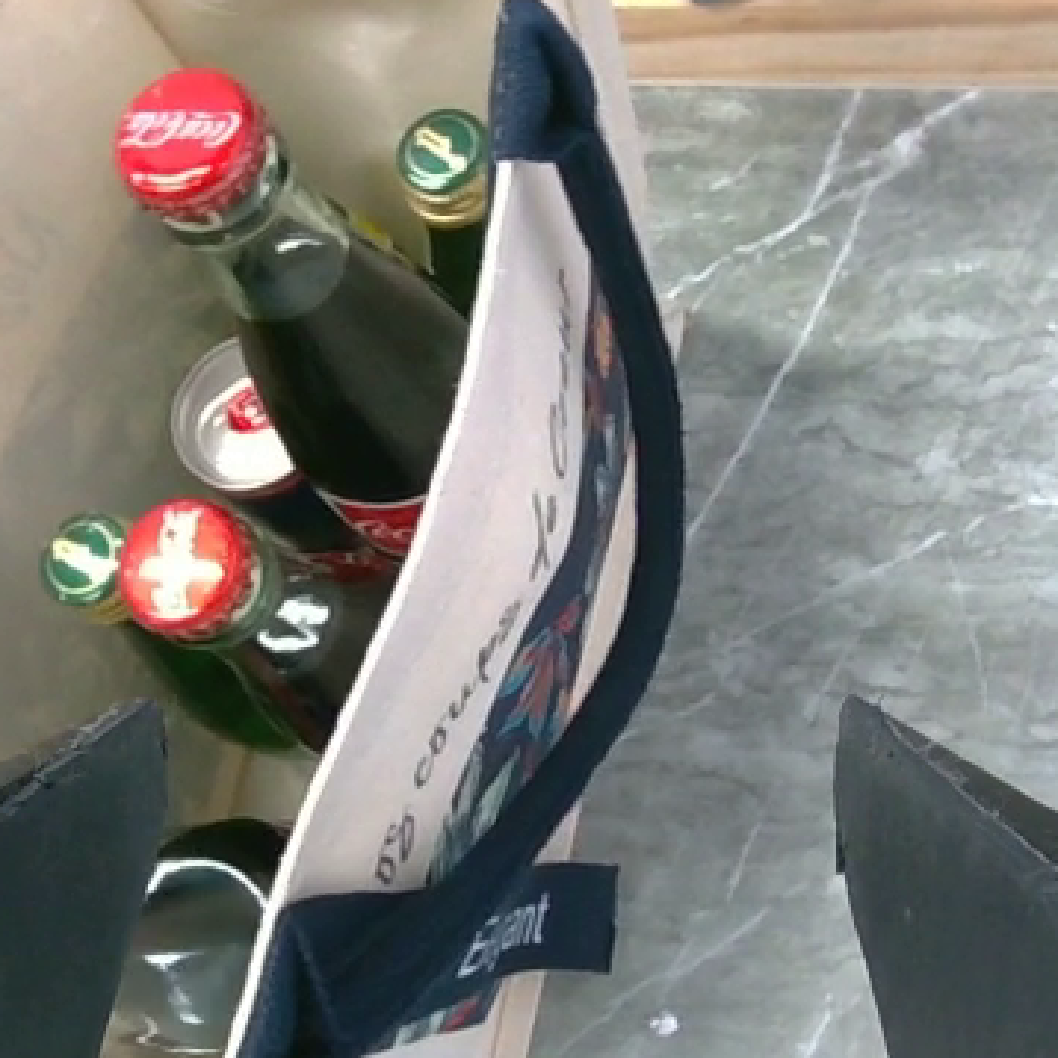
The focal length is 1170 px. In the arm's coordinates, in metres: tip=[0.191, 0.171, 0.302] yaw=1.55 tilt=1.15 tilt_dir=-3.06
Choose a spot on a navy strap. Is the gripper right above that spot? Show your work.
Navy strap: pixel (364, 961)
Where the gripper would land: (709, 849)
Gap right in the picture ≈ -0.039 m
Gap up in the picture ≈ -0.031 m
Picture right, in the arm's axes = (cos(yaw), sin(yaw)) = (cos(1.55), sin(1.55)) = (0.021, 1.000)
Picture up, in the arm's axes = (-sin(yaw), cos(yaw)) = (-1.000, 0.021)
Move = gap right · picture right + gap up · picture up = -0.039 · (0.021, 1.000) + (-0.031) · (-1.000, 0.021) = (0.030, -0.040) m
Target = tip + move = (0.191, 0.171) + (0.030, -0.040) = (0.221, 0.131) m
Distance to move = √(0.030² + (-0.040)²) = 0.050 m
Lined up (within 0.02 m)? 0.050 ≥ 0.02, so no
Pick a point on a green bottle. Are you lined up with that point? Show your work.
Green bottle: pixel (87, 542)
Where the gripper would land: (709, 849)
Gap right in the picture ≈ -0.137 m
Gap up in the picture ≈ 0.068 m
Picture right, in the arm's axes = (cos(yaw), sin(yaw)) = (cos(1.55), sin(1.55)) = (0.021, 1.000)
Picture up, in the arm's axes = (-sin(yaw), cos(yaw)) = (-1.000, 0.021)
Move = gap right · picture right + gap up · picture up = -0.137 · (0.021, 1.000) + 0.068 · (-1.000, 0.021) = (-0.071, -0.136) m
Target = tip + move = (0.191, 0.171) + (-0.071, -0.136) = (0.120, 0.035) m
Distance to move = √((-0.071)² + (-0.136)²) = 0.153 m
Lined up (within 0.02 m)? 0.153 ≥ 0.02, so no
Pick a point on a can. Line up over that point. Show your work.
Can: pixel (226, 438)
Where the gripper would land: (709, 849)
Gap right in the picture ≈ -0.132 m
Gap up in the picture ≈ 0.118 m
Picture right, in the arm's axes = (cos(yaw), sin(yaw)) = (cos(1.55), sin(1.55)) = (0.021, 1.000)
Picture up, in the arm's axes = (-sin(yaw), cos(yaw)) = (-1.000, 0.021)
Move = gap right · picture right + gap up · picture up = -0.132 · (0.021, 1.000) + 0.118 · (-1.000, 0.021) = (-0.121, -0.130) m
Target = tip + move = (0.191, 0.171) + (-0.121, -0.130) = (0.070, 0.041) m
Distance to move = √((-0.121)² + (-0.130)²) = 0.178 m
Lined up before moving (within 0.02 m)? 0.178 ≥ 0.02, so no
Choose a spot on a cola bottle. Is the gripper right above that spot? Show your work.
Cola bottle: pixel (350, 335)
Where the gripper would land: (709, 849)
Gap right in the picture ≈ -0.053 m
Gap up in the picture ≈ 0.098 m
Picture right, in the arm's axes = (cos(yaw), sin(yaw)) = (cos(1.55), sin(1.55)) = (0.021, 1.000)
Picture up, in the arm's axes = (-sin(yaw), cos(yaw)) = (-1.000, 0.021)
Move = gap right · picture right + gap up · picture up = -0.053 · (0.021, 1.000) + 0.098 · (-1.000, 0.021) = (-0.099, -0.051) m
Target = tip + move = (0.191, 0.171) + (-0.099, -0.051) = (0.092, 0.120) m
Distance to move = √((-0.099)² + (-0.051)²) = 0.111 m
Lined up (within 0.02 m)? 0.111 ≥ 0.02, so no
